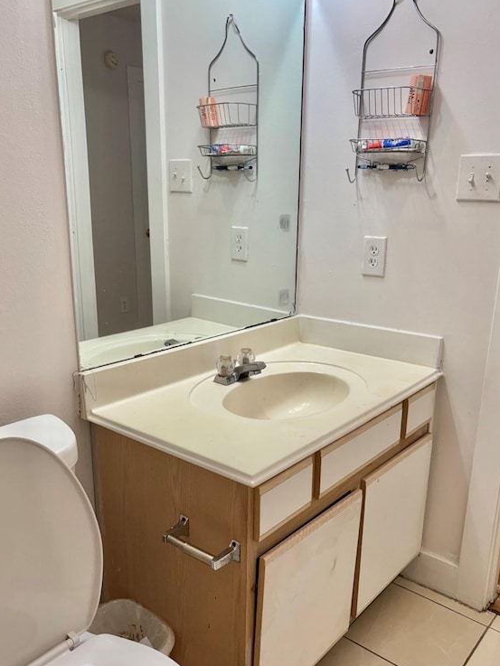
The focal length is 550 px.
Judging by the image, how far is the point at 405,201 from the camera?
5.48 ft

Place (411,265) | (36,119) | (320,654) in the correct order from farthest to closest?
(411,265), (320,654), (36,119)

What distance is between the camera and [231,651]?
3.85 ft

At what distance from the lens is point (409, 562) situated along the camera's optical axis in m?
1.79

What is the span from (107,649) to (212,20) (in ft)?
5.45

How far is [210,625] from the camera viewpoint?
47.7 inches

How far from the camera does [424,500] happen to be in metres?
1.77

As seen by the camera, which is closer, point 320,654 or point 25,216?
point 25,216

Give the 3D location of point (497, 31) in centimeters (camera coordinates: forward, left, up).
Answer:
(145, -65, 79)

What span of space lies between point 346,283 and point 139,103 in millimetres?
849

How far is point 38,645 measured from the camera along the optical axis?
3.30 feet

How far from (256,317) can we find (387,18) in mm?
973

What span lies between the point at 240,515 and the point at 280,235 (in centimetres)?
110

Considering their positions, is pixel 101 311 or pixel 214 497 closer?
pixel 214 497

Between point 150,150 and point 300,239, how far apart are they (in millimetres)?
644

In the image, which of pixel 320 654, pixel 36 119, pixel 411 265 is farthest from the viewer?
pixel 411 265

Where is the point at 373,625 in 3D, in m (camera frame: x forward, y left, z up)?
(1.69, -0.39, -0.93)

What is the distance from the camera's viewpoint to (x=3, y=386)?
1.16m

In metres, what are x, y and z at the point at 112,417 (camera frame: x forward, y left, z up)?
(1.28, 0.32, -0.20)

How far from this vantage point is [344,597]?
1434 mm

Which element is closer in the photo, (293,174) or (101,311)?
(101,311)

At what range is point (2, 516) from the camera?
3.11ft

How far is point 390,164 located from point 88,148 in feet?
2.90
